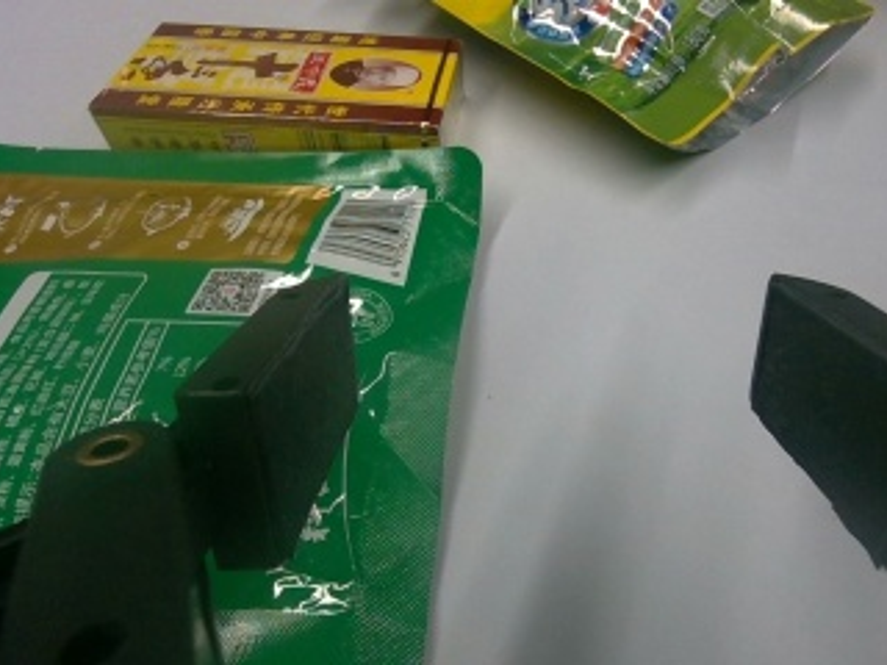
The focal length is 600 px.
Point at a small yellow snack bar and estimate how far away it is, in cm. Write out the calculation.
Pixel: (231, 90)
Edge pixels: (110, 84), (456, 93)
Span in the image = sqrt((456 - 110)^2 + (93 - 84)^2) = 346 px
Physical span: about 12.1 cm
Depth = focal length * physical span / span in the image = 600 * 12.1 / 346 = 21.0 cm
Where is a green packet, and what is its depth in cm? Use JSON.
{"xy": [109, 256], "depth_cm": 17.5}
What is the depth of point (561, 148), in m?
0.233
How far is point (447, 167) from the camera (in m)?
0.199
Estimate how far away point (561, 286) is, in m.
0.190
